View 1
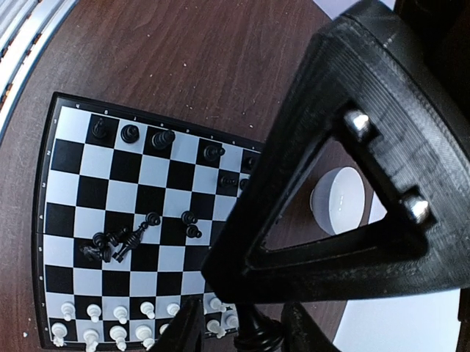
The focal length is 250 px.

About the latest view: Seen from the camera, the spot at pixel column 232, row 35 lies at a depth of 33.3 centimeters.
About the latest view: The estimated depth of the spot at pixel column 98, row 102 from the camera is 22.1 centimeters.
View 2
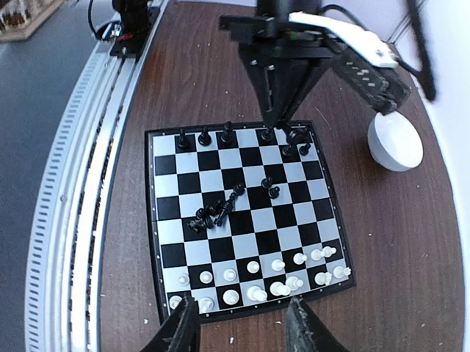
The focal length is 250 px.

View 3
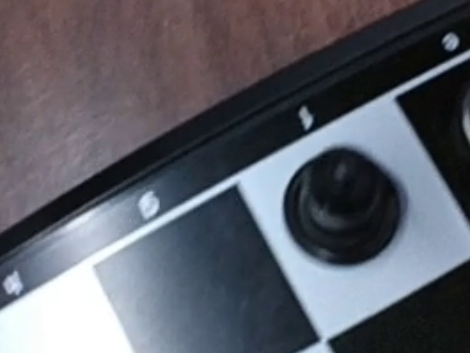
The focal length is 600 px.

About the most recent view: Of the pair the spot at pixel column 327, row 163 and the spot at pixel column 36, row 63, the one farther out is the spot at pixel column 36, row 63.
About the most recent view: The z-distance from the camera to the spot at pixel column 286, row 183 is 10.5 centimeters.
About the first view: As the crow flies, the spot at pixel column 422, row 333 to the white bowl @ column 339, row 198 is 38.6 centimeters.
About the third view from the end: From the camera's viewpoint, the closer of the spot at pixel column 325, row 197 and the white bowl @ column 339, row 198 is the spot at pixel column 325, row 197.
